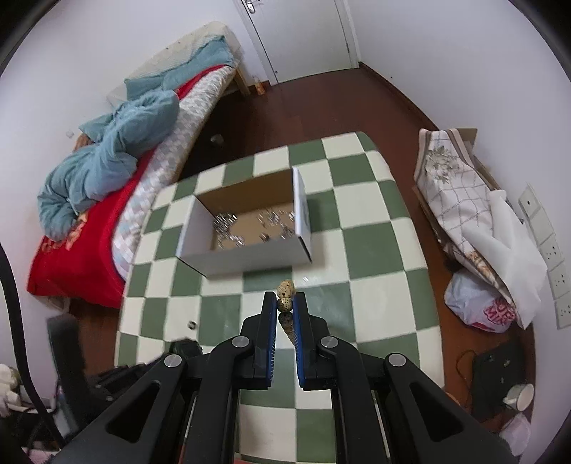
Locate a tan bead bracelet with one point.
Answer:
(285,288)

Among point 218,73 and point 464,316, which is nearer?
point 464,316

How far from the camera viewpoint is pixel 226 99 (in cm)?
199.4

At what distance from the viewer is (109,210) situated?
20.46 inches

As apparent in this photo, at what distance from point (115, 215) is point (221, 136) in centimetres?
122.3

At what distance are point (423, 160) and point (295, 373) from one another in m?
0.694

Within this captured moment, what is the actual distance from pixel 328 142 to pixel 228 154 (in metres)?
1.101

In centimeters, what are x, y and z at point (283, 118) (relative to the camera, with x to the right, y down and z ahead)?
(-0.5, -89.1, 139.9)

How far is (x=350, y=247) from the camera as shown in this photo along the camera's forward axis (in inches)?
11.71

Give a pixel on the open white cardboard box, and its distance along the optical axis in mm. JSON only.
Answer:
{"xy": [246, 228], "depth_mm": 369}

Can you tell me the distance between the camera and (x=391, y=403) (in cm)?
4.7

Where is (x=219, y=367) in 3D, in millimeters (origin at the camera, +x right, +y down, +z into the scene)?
(-21, 41, 62)

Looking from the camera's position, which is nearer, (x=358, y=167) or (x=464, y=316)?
(x=358, y=167)

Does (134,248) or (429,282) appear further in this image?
(134,248)

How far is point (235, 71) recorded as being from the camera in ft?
4.756

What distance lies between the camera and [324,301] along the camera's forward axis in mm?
272

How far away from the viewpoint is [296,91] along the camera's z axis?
5.327ft

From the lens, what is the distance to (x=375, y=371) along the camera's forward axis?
0.061 m

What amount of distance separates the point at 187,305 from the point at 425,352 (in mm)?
355

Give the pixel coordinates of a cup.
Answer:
[519, 396]
